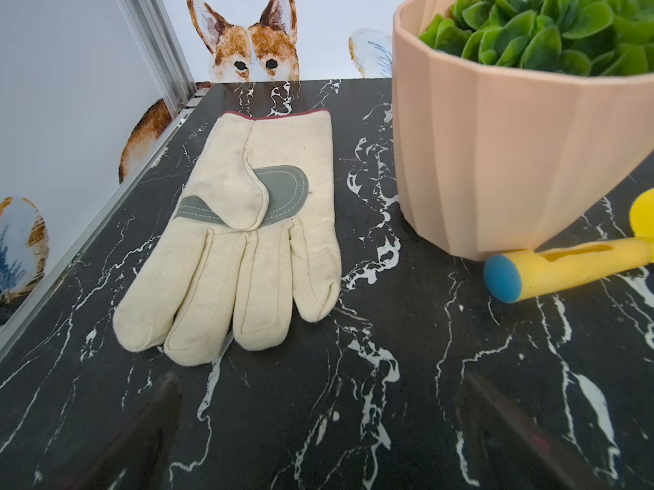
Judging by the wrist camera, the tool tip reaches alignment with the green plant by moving up.
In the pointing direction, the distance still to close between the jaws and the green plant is 9.8 cm.
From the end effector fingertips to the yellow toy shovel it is 18.6 cm.
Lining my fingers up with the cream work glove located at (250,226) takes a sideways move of 5.4 cm to the left.
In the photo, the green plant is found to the right of the gripper.
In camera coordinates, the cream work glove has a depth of 21.4 cm.
